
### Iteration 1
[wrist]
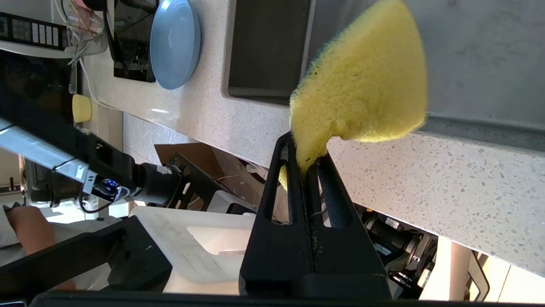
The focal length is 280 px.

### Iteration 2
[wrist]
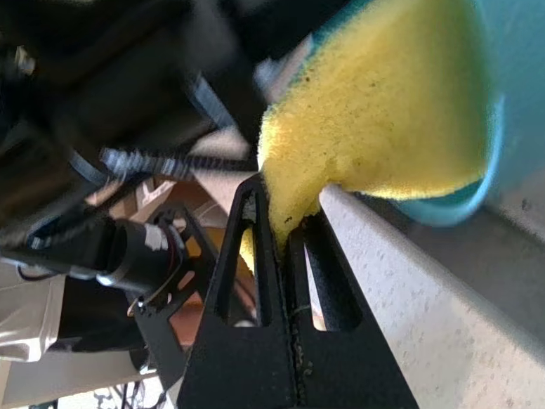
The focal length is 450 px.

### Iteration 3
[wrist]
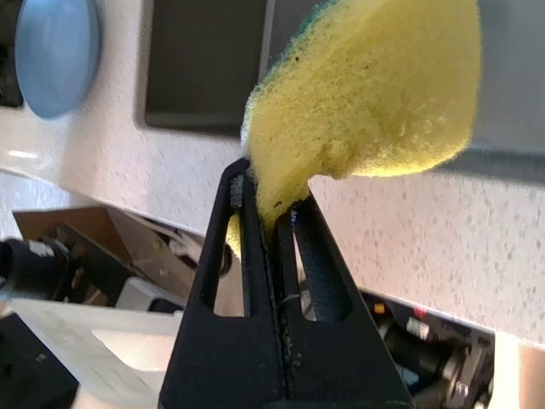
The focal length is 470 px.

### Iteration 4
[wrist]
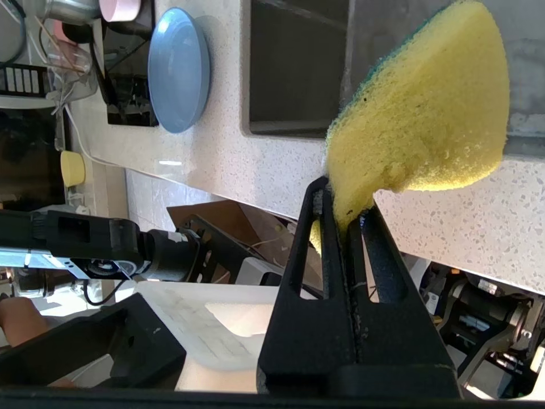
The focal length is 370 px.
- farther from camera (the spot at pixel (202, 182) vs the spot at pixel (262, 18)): the spot at pixel (202, 182)
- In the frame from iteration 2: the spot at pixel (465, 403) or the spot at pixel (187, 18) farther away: the spot at pixel (465, 403)
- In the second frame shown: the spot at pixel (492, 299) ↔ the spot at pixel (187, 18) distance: 0.27 m
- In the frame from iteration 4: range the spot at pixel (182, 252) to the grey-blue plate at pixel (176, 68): 0.32 m
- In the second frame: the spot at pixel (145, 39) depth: 0.17 m
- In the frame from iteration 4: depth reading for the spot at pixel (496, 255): 0.28 m
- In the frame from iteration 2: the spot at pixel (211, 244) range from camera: 0.55 m
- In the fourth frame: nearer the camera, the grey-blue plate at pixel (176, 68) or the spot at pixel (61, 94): the grey-blue plate at pixel (176, 68)
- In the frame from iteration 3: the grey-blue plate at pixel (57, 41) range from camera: 0.62 m
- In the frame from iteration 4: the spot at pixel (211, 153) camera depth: 0.61 m
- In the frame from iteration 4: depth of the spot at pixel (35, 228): 0.52 m
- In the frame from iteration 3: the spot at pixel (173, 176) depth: 0.51 m
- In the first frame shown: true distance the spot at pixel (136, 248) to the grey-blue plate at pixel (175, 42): 0.49 m
